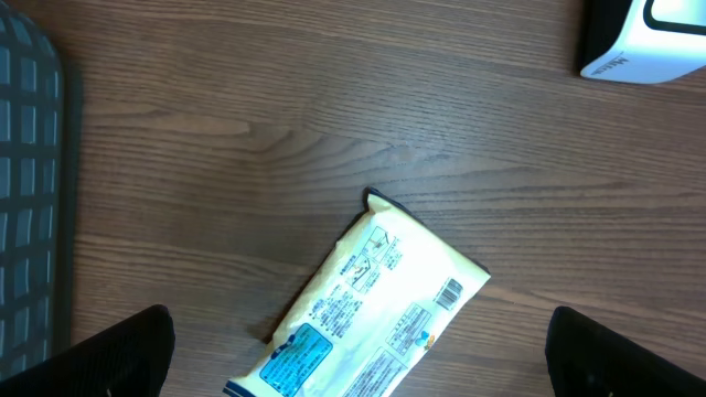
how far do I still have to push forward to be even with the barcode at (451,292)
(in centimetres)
17.2 centimetres
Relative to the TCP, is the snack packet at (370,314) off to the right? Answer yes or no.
yes
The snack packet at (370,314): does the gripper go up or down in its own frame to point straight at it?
down
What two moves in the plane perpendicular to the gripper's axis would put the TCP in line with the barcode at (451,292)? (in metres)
0.085 metres right, 0.137 metres down
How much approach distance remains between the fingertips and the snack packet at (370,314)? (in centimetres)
16.9 centimetres
